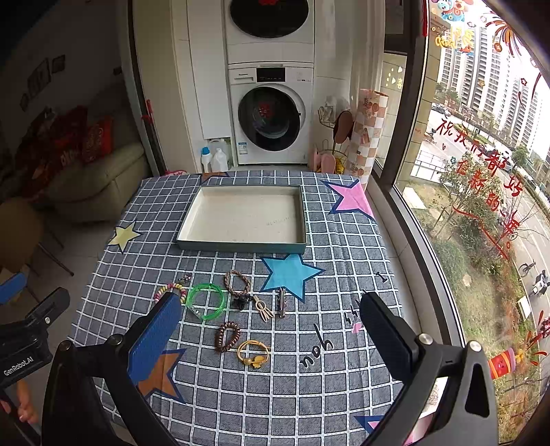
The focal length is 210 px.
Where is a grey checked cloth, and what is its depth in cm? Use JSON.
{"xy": [283, 403], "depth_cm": 25.8}
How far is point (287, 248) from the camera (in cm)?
44.3
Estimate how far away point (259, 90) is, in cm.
116.3
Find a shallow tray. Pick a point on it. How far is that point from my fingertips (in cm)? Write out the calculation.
Where the fingertips would meet: at (271, 292), depth ≈ 12.9 cm
Shallow tray: at (228, 219), depth ≈ 52.9 cm
Forward = object depth - fingertip depth = 52.9 - 12.9 = 40.0 cm
Right of the fingertips ≈ -10.6 cm
Down from the fingertips ≈ -7.5 cm
Straight-line distance = √(forward² + right² + down²) = √(40.0² + (-10.6)² + (-7.5)²) = 42.1 cm
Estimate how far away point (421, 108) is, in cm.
79.0
